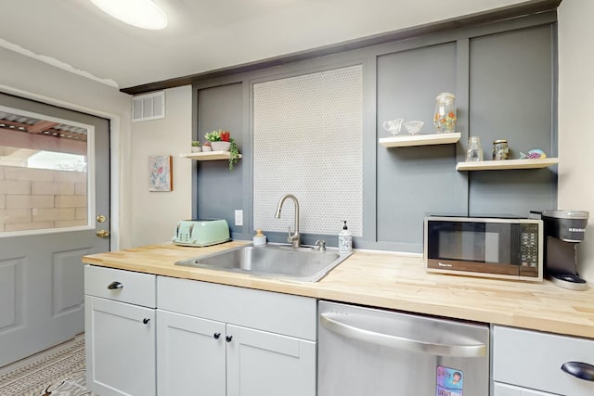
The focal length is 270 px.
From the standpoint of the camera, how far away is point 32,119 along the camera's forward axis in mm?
2066

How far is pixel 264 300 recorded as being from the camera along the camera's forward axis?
118 cm

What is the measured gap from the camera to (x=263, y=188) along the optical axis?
2078mm

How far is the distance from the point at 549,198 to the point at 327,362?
1.40 m

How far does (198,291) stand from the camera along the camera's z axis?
1.32 meters

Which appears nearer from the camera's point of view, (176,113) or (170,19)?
(170,19)

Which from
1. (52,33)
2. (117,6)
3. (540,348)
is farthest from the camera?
(52,33)

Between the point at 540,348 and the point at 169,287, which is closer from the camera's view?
the point at 540,348

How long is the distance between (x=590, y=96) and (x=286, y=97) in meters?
1.59

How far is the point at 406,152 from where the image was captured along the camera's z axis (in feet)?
5.54

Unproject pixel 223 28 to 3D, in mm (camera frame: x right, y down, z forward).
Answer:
(-441, -1015, 1627)

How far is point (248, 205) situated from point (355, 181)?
848 mm

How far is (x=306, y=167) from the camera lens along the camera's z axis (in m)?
1.94

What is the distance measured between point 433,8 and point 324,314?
1618 millimetres

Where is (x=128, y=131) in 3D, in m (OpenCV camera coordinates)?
(-1.61, -0.64, 2.61)

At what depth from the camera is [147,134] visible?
2553mm

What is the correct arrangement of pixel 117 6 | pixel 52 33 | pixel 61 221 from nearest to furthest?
pixel 117 6 → pixel 52 33 → pixel 61 221

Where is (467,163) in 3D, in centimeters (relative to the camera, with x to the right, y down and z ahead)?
(88, -18, 141)

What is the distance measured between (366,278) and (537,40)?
1548 millimetres

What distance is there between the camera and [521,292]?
1.03 metres

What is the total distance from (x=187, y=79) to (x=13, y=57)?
3.66 feet

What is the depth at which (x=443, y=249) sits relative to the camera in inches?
50.8
